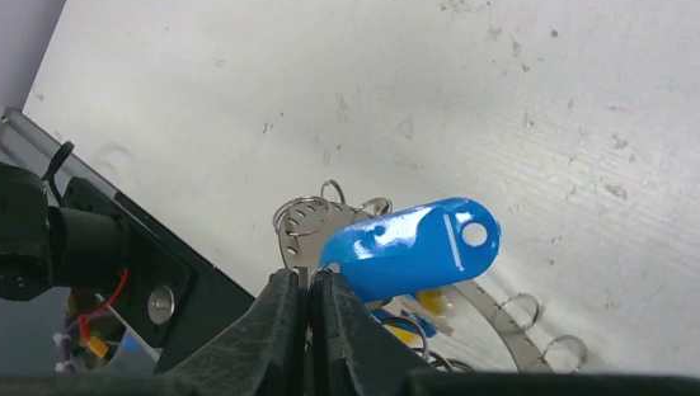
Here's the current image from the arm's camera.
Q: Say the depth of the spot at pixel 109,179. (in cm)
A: 49.5 centimetres
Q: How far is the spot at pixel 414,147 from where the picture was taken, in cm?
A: 33.5 centimetres
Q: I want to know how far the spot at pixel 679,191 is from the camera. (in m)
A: 0.259 metres
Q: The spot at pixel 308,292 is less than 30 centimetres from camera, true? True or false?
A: true
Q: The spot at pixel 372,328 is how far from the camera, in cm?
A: 10.0 centimetres
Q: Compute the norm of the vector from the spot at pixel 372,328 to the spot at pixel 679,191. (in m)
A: 0.218 metres
